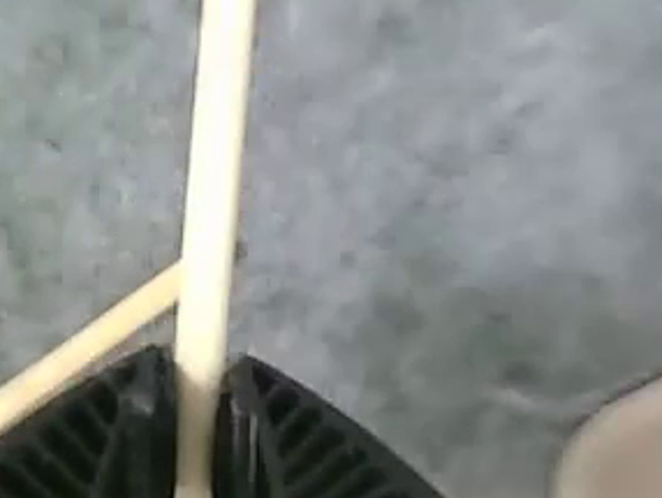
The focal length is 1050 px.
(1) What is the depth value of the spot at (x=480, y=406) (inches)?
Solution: 8.6 inches
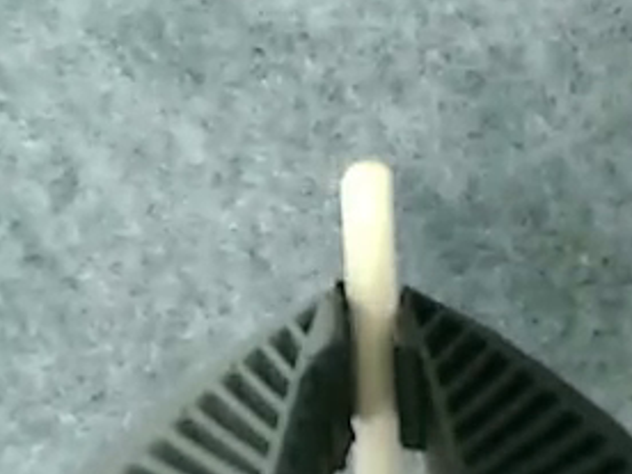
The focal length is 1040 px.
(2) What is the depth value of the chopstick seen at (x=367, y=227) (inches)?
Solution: 5.0 inches
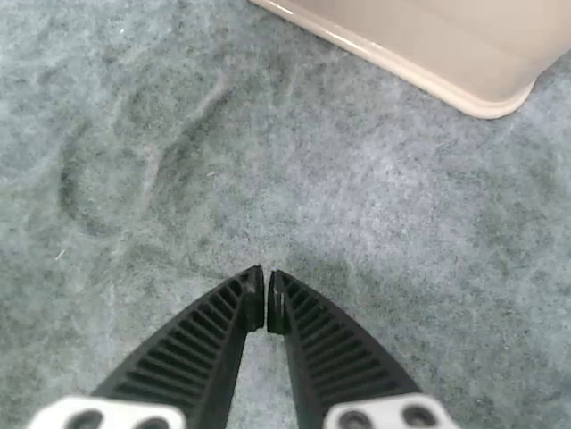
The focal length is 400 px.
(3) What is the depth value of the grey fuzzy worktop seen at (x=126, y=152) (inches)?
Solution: 6.4 inches
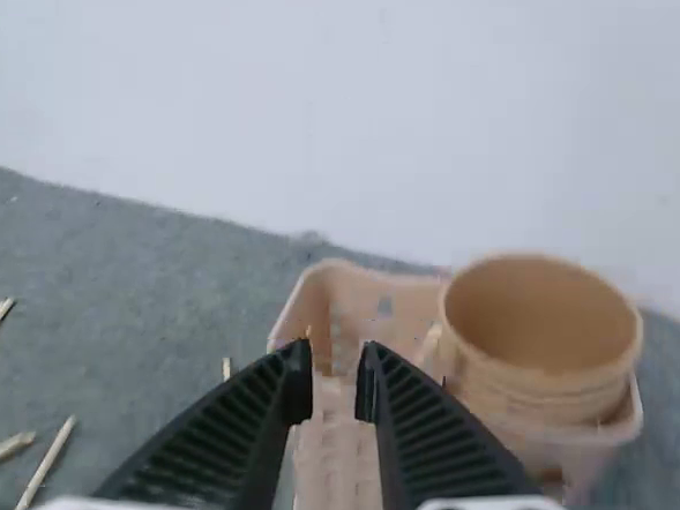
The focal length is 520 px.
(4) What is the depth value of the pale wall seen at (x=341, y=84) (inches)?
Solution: 17.1 inches
